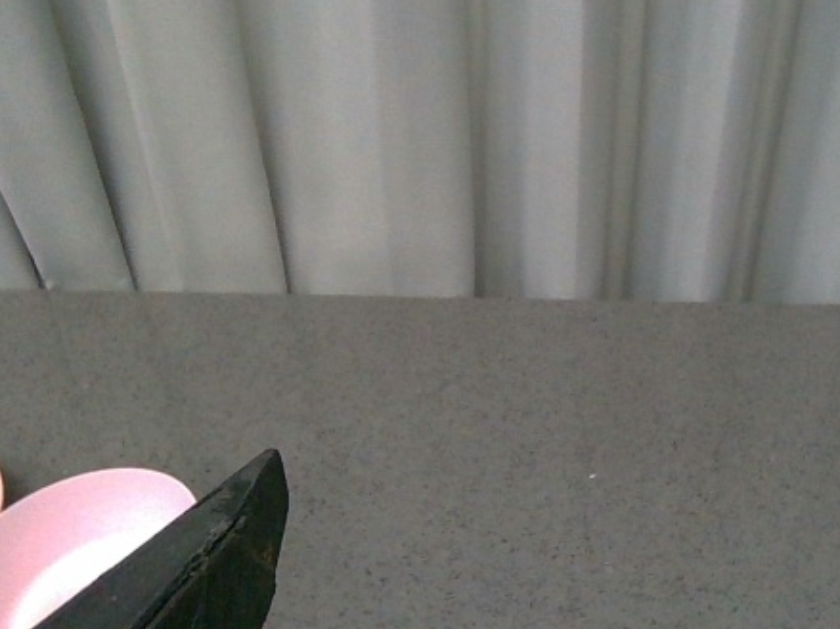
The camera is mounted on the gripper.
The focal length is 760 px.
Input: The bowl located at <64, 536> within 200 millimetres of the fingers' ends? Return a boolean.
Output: False
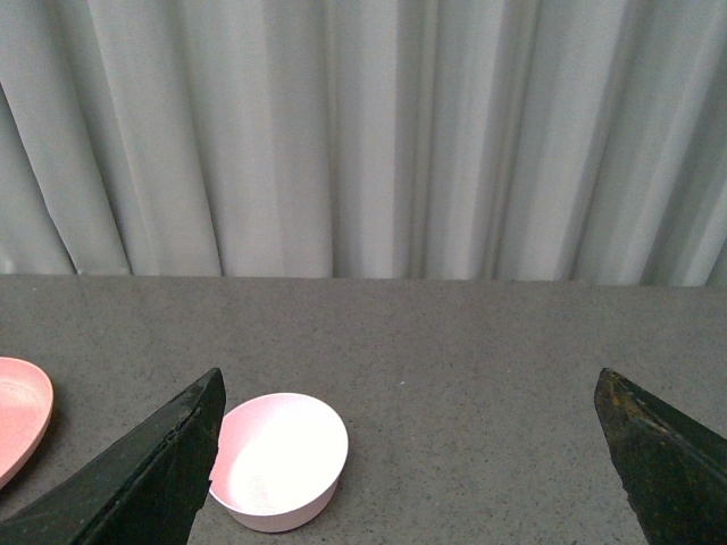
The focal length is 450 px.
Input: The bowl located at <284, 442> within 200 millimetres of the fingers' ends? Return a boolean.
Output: False
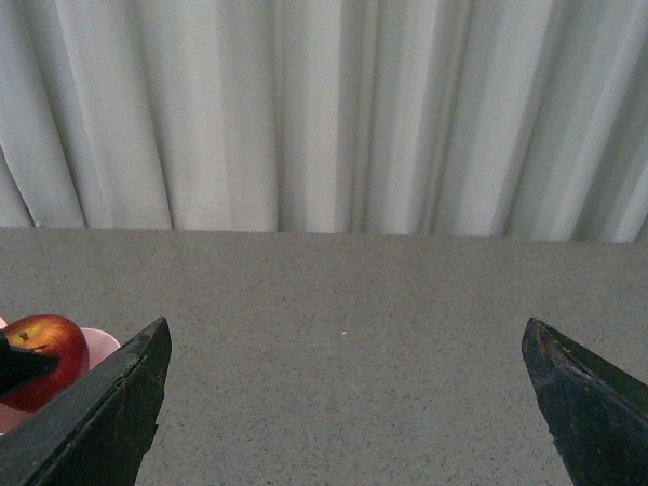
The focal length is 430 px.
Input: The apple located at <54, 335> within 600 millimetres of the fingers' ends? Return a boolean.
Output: True
